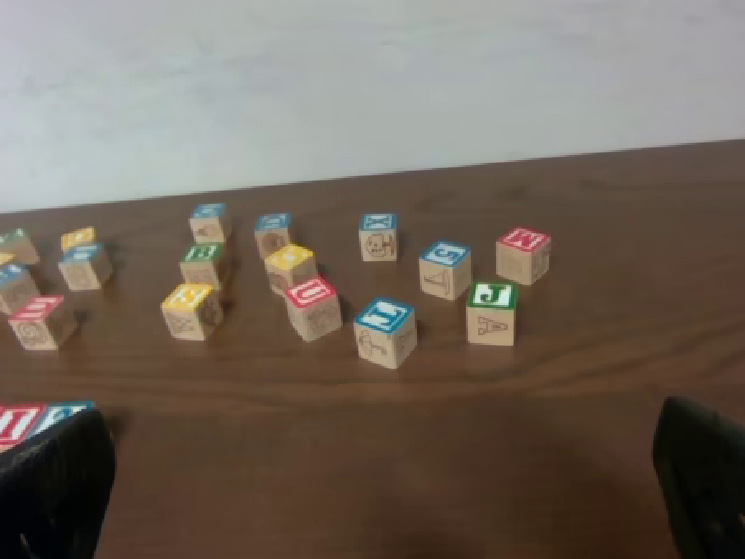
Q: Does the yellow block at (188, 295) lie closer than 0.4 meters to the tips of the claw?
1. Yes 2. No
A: 1
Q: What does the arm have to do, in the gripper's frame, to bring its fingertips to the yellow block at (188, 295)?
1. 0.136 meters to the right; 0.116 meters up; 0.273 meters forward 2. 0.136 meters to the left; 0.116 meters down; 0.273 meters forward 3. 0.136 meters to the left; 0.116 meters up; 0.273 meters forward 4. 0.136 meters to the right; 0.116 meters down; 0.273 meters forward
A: 2
